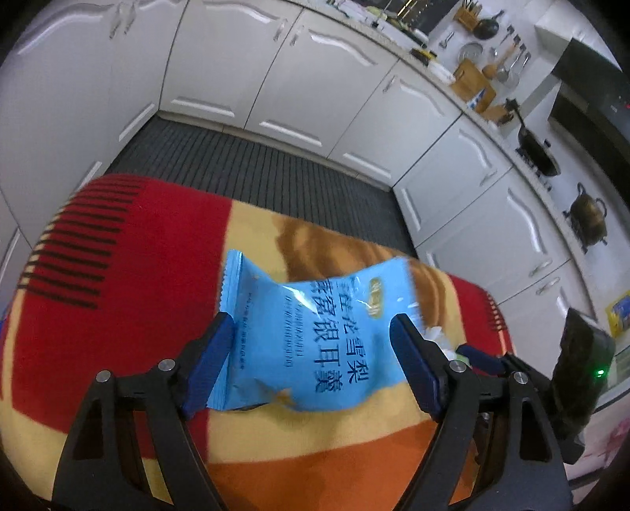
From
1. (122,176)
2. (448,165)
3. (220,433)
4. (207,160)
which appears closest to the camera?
(220,433)

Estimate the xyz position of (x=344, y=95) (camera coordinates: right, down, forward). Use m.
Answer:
(0.147, -0.720, 0.899)

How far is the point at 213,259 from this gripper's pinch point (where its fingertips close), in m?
0.072

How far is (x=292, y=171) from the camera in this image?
43.07 inches

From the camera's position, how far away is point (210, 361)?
8.0 cm

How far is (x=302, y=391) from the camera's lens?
0.095 m

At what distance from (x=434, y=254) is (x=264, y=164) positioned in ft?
2.925

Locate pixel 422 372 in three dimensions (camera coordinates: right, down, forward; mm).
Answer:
(40, 41, 73)

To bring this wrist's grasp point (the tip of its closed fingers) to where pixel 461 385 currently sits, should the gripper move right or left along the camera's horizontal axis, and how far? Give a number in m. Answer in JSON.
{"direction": "right", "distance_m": 0.049}

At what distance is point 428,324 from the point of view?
0.206 m

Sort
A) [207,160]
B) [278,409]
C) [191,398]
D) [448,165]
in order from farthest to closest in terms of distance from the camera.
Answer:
[448,165] → [207,160] → [278,409] → [191,398]

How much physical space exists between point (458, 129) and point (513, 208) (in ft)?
1.766

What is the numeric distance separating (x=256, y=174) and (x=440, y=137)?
0.989m

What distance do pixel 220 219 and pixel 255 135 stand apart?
1.079 metres

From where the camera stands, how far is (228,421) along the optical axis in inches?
3.92

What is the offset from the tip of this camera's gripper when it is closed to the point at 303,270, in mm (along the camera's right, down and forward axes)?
(-5, -25, 43)

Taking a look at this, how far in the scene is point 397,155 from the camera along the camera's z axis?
1190mm

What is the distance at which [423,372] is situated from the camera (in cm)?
7.3

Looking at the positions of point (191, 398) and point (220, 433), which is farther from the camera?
point (220, 433)

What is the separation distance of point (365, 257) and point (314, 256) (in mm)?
53

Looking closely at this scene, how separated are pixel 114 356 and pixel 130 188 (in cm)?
11.9

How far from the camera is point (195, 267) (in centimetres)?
13.6

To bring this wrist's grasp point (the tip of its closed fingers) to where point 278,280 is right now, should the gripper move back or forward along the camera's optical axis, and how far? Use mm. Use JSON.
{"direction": "forward", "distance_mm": 28}

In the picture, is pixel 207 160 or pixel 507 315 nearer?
pixel 507 315

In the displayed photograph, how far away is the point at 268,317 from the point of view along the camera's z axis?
10.8 cm

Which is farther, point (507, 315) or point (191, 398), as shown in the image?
point (507, 315)

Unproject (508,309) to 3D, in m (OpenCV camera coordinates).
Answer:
(0.712, 0.188, 0.645)
